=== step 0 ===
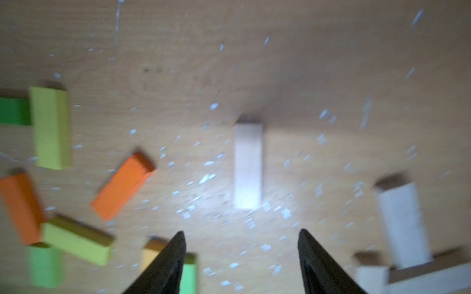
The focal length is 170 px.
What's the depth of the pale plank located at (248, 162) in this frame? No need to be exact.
7 inches.
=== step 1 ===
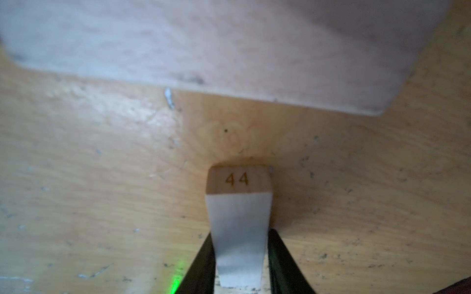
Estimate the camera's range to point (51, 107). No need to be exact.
2 inches.
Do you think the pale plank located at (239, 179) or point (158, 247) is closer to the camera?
The pale plank located at (239, 179).
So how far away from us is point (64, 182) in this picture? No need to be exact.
3 inches.
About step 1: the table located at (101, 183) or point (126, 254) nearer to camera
The table located at (101, 183).
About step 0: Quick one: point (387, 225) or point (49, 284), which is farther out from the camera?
Point (49, 284).
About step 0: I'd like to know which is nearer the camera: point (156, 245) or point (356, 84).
Point (356, 84).
